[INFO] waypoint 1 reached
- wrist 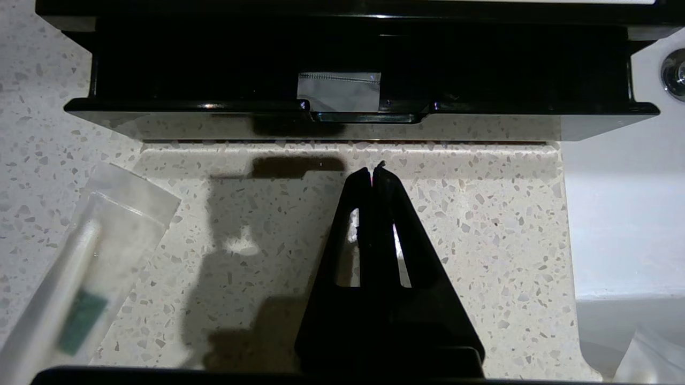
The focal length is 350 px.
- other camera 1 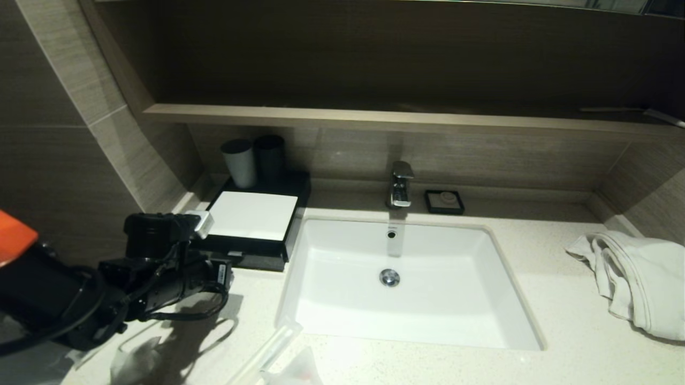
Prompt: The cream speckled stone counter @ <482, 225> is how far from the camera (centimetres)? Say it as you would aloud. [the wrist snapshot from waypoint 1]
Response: Eighteen centimetres.

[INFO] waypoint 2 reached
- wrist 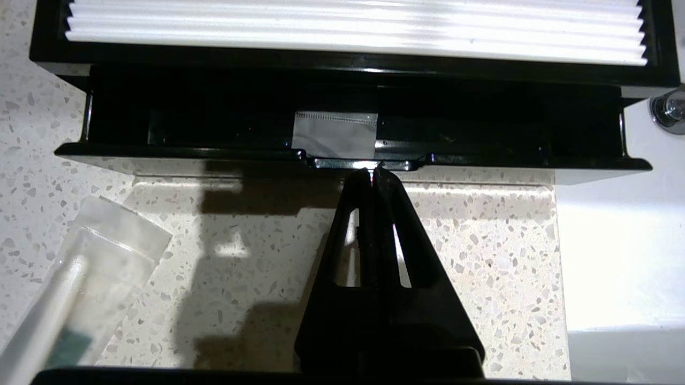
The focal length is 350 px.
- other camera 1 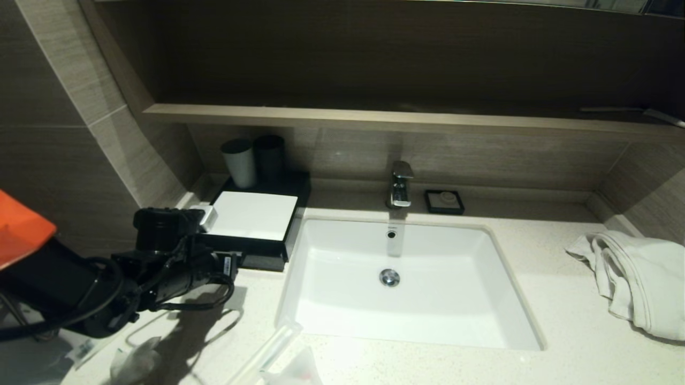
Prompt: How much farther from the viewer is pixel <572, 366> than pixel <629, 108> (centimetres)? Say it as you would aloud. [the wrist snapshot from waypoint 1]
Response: Four centimetres.

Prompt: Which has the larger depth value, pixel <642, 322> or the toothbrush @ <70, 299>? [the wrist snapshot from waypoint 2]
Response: Pixel <642, 322>.

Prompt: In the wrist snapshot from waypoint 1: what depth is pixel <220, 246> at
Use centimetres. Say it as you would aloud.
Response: Seventeen centimetres.

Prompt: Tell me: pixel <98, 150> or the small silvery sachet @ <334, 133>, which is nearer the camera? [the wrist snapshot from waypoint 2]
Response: Pixel <98, 150>.

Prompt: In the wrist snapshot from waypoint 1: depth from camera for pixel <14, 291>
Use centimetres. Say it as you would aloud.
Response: Seventeen centimetres.

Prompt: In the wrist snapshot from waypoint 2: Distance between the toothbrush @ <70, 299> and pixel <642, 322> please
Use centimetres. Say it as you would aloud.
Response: Forty-one centimetres.

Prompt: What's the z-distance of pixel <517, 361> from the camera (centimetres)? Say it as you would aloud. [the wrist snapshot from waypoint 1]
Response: Seventeen centimetres.

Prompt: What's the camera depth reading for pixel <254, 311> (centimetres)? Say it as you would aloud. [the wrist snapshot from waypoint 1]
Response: Seventeen centimetres.

